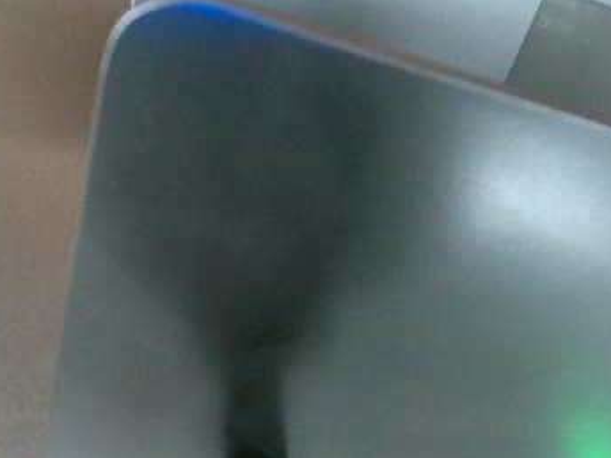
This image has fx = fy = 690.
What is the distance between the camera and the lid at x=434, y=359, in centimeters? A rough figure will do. 15 cm
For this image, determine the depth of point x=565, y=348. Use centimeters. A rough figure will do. 15 cm
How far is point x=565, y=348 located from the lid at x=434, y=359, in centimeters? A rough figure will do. 3 cm
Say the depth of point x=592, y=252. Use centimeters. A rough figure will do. 14 cm
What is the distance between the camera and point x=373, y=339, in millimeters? 143 mm
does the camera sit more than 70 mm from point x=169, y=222 yes
